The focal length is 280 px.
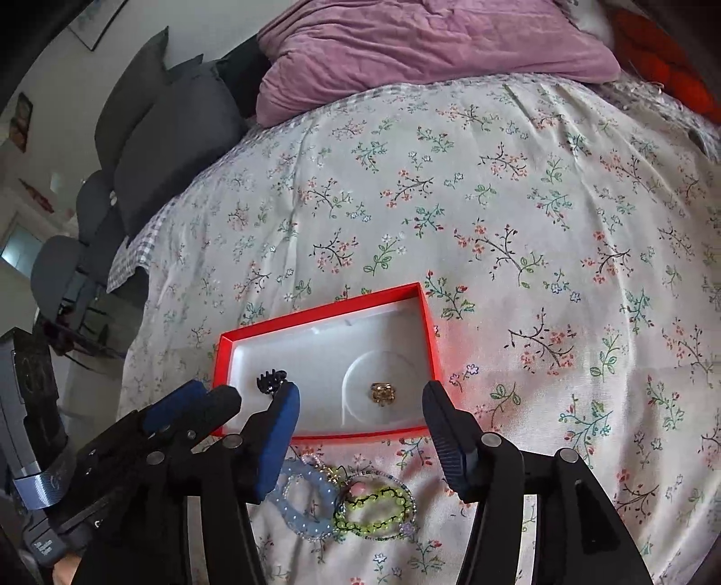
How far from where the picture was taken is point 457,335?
203 millimetres

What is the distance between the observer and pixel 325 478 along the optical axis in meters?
0.19

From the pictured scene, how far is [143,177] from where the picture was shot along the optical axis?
0.59 m

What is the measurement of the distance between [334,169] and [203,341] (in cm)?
27.5

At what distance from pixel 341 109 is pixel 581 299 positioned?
0.44 meters

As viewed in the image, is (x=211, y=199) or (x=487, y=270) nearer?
(x=487, y=270)

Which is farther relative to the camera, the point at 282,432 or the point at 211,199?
the point at 211,199

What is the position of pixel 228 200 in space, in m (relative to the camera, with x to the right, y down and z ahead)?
(-0.226, -0.199, 0.403)

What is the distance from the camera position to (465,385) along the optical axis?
184mm

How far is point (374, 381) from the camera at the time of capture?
180mm

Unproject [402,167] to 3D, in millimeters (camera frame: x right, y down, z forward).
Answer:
(47, -172, 283)

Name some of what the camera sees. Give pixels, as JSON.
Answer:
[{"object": "green bead bracelet", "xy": [376, 506]}]

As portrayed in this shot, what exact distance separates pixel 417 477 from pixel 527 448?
0.255ft

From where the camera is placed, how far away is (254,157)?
0.41 meters

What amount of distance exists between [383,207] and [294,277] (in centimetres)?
12.3

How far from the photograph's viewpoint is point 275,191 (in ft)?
1.15

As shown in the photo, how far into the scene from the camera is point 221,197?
424 mm
